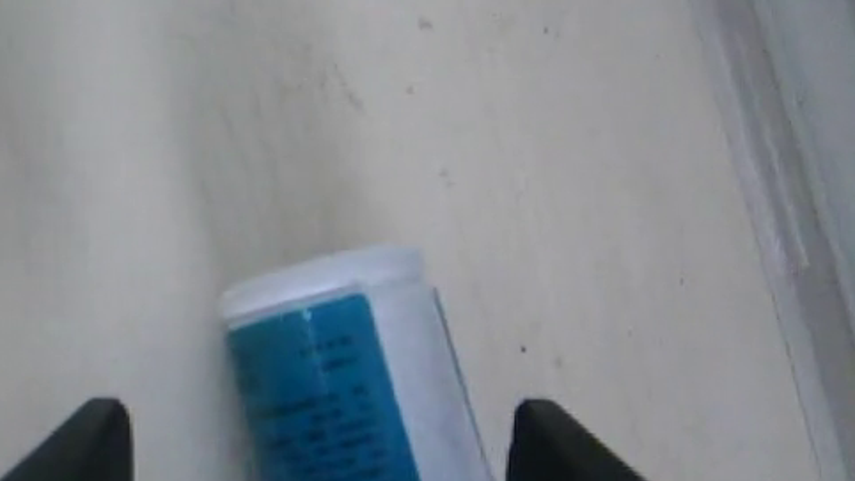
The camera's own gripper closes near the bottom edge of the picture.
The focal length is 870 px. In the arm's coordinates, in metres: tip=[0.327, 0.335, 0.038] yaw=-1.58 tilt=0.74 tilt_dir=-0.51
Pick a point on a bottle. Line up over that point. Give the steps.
Bottle: at (355, 478)
Where the gripper would land: (297, 457)
Gap right in the picture ≈ 0.007 m
Gap up in the picture ≈ -0.003 m
Picture right, in the arm's axes = (cos(yaw), sin(yaw)) = (cos(-1.58), sin(-1.58)) = (-0.009, -1.000)
Picture up, in the arm's axes = (-sin(yaw), cos(yaw)) = (1.000, -0.009)
Move = gap right × picture right + gap up × picture up = 0.007 × (-0.009, -1.000) + (-0.003) × (1.000, -0.009) = (-0.003, -0.007) m
Goal = tip + move = (0.327, 0.335) + (-0.003, -0.007) = (0.324, 0.328) m
Length of the move = √((-0.003)² + (-0.007)²) = 0.008 m
Already lined up (within 0.02 m)? 0.008 < 0.02, so yes
